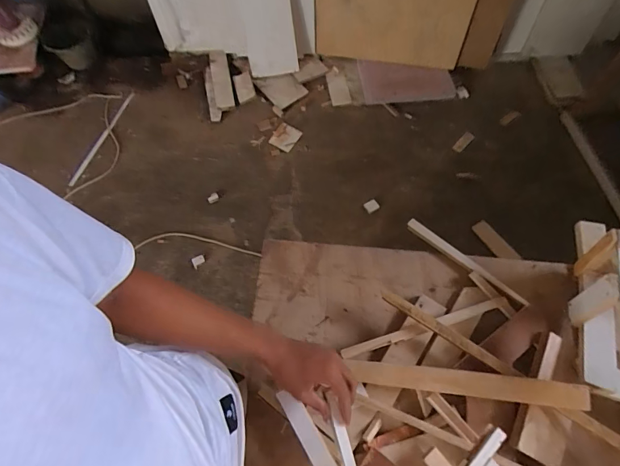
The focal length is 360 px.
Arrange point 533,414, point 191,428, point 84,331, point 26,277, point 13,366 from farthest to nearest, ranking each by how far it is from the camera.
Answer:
1. point 533,414
2. point 191,428
3. point 84,331
4. point 26,277
5. point 13,366

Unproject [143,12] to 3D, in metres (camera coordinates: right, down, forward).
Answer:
(-0.942, -1.251, 2.040)

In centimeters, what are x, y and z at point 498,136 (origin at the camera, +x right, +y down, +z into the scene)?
(91.9, -47.1, 175.0)

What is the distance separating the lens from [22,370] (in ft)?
0.664

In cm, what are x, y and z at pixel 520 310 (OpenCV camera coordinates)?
(38.6, 14.1, 65.8)

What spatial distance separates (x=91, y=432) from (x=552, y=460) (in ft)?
2.178

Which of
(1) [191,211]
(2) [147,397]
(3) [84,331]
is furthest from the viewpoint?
(1) [191,211]

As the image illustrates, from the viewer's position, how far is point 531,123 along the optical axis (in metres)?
1.720

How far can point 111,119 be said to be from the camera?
6.265ft

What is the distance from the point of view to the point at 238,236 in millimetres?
1616

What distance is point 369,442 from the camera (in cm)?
58.9

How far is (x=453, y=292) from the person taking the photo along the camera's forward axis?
0.703 m

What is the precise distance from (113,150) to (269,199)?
884 millimetres

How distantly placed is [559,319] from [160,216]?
5.120 feet

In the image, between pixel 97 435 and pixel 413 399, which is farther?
pixel 413 399

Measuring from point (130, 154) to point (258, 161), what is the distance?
0.671 m

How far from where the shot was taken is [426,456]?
1.863ft

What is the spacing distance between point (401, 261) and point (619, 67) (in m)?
1.563

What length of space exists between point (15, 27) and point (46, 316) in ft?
7.739

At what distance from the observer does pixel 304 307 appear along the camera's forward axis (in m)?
0.706

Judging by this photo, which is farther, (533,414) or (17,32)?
(17,32)

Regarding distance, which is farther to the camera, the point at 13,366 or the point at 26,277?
the point at 26,277

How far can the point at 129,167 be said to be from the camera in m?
1.836
